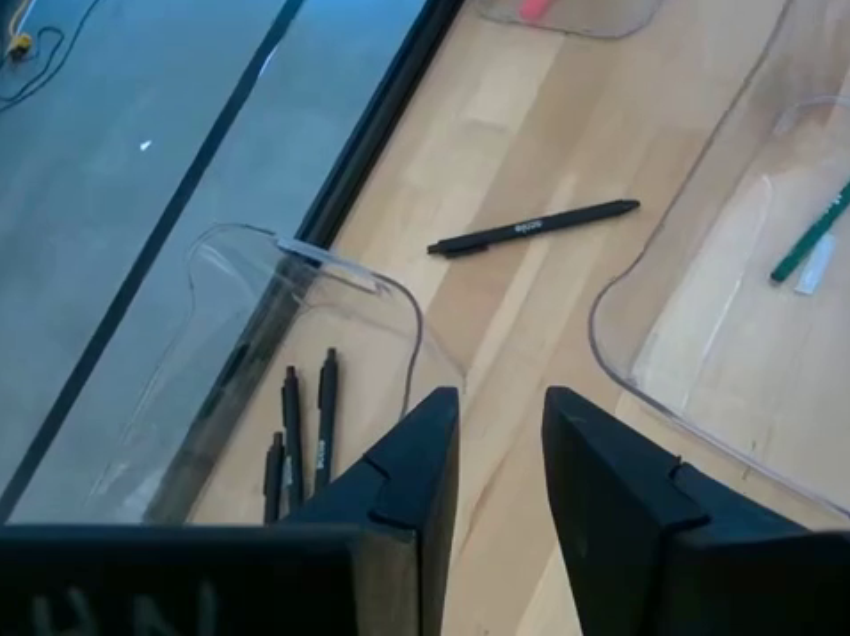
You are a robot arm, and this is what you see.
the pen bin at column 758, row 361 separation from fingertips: 10.6 inches
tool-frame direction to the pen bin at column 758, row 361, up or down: down
